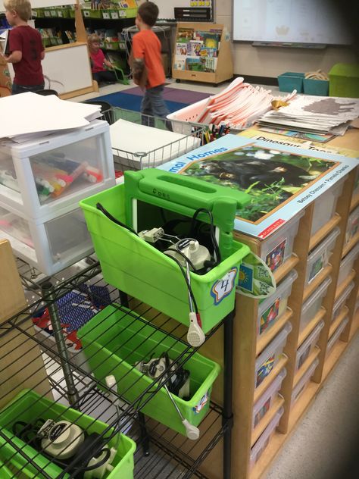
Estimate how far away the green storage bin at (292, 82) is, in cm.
289.3
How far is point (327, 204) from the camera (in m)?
1.215
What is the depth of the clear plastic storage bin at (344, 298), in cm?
164.9
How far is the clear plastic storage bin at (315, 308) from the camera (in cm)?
139.7
